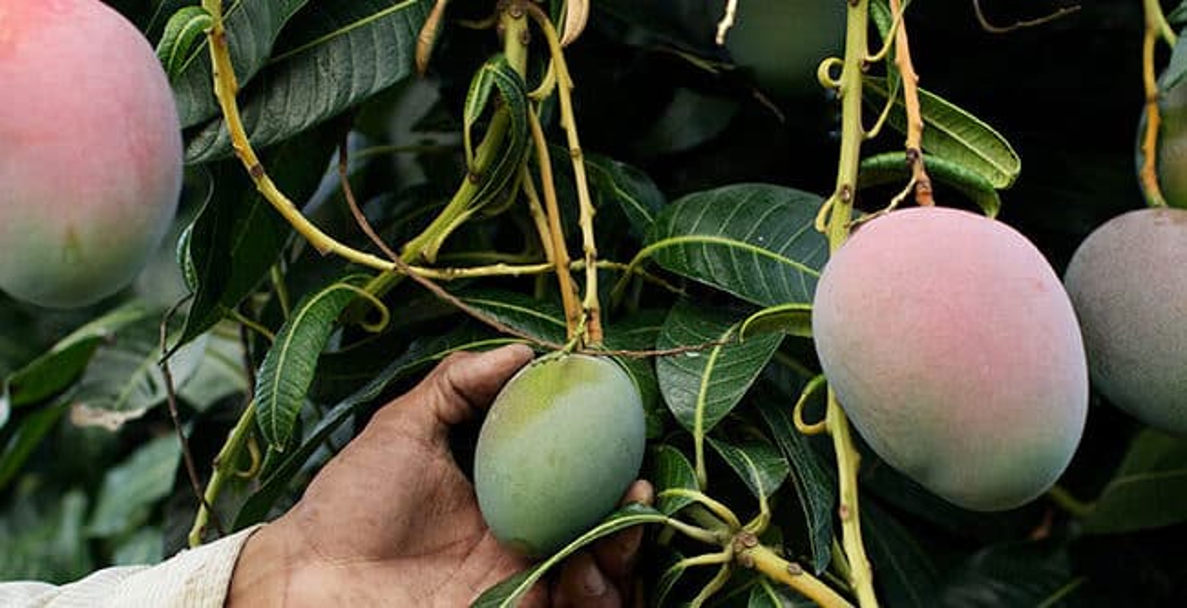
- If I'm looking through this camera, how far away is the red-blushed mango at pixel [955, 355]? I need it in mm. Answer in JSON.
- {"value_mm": 810}
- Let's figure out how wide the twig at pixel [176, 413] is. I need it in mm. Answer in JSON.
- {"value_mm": 3}
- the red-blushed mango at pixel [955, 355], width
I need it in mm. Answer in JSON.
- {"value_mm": 87}
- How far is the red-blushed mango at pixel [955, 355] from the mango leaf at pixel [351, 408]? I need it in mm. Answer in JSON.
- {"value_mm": 286}
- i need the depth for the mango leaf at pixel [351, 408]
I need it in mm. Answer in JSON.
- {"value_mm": 984}
